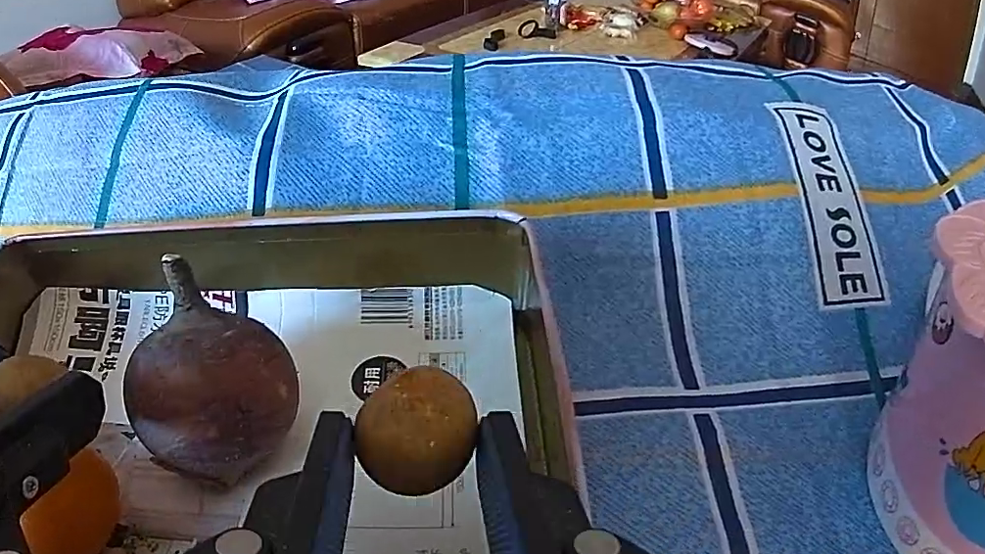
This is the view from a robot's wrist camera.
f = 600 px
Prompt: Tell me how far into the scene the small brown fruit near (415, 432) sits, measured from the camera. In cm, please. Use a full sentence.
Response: Looking through the camera, the small brown fruit near (415, 432) is about 11.2 cm away.

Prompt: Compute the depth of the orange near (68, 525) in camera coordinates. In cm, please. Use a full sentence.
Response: The camera sees the orange near (68, 525) at a depth of 12.9 cm.

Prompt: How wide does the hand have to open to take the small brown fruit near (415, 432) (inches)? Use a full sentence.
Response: The small brown fruit near (415, 432) is approximately 1.0 in in width.

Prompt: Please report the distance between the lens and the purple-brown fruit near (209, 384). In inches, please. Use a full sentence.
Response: The z-distance from the camera to the purple-brown fruit near (209, 384) is 5.7 in.

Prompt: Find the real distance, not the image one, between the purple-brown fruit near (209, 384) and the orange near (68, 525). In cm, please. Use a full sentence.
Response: Taking depth into account, the purple-brown fruit near (209, 384) and the orange near (68, 525) are 5.6 cm apart.

